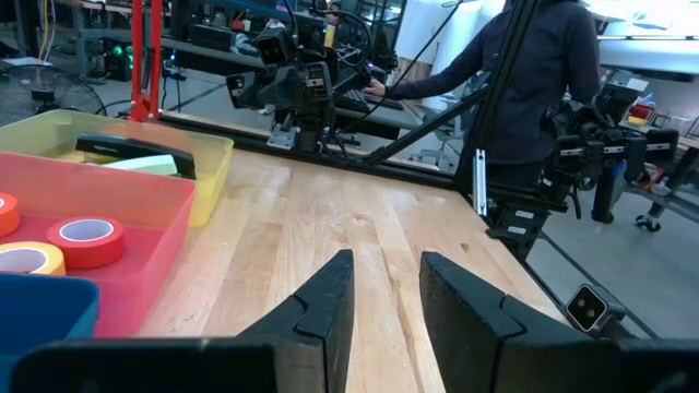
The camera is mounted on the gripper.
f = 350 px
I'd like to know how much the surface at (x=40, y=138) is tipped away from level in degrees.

81

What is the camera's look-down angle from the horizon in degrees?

23

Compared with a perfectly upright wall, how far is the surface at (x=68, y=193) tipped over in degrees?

4

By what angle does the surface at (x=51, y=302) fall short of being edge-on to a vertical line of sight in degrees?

5

